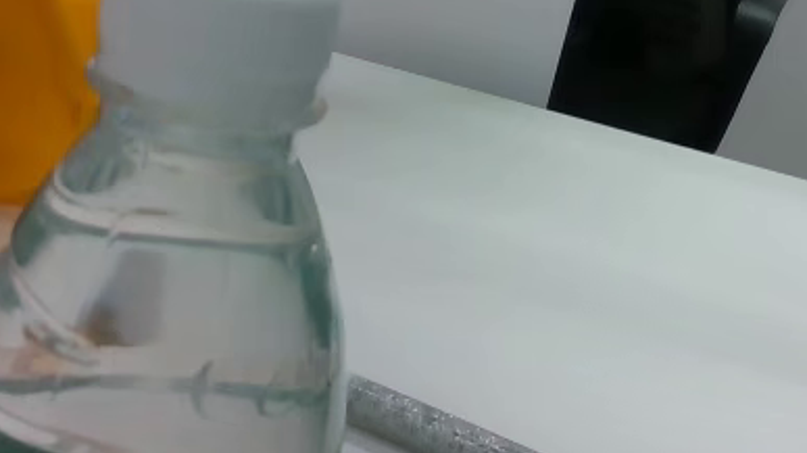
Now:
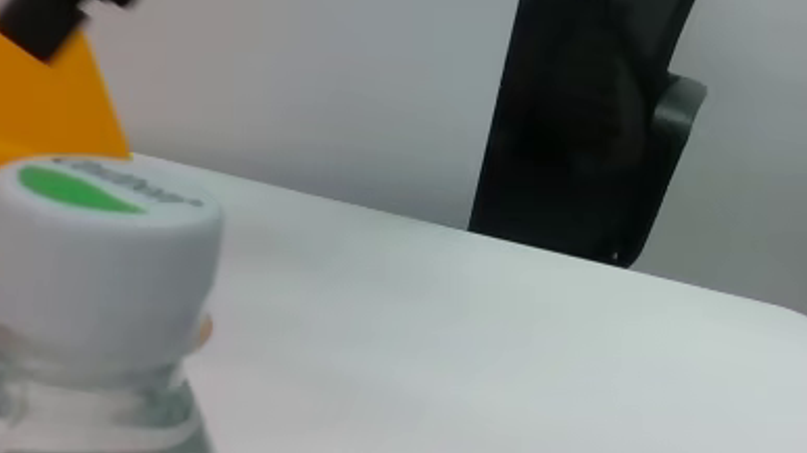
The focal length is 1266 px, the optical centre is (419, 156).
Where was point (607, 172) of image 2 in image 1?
[685, 69]
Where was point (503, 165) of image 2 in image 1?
[579, 59]
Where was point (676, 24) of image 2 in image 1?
out of view
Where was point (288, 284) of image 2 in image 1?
[368, 150]
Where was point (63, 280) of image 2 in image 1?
[186, 42]
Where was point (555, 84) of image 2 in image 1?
out of view
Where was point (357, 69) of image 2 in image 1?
out of view
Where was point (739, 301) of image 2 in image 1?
out of view
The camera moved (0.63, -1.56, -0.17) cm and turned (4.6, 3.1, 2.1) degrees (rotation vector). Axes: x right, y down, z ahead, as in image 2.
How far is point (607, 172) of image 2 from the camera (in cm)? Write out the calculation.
Match in image 1: (685, 69)
Lens distortion: small
Without the rotation = (685, 69) rotated by (-4.6, -3.1, -2.1) degrees = (612, 163)
Shift in y = 163 − 172 = -9 px, too small to triangulate
Depth ≈ 221.5 cm
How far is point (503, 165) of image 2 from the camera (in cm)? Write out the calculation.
Match in image 1: (579, 59)
Lens distortion: small
Without the rotation = (579, 59) rotated by (-4.6, -3.1, -2.1) degrees = (508, 157)
Shift in y = 157 − 165 = -8 px, too small to triangulate
Depth ≈ 225.9 cm
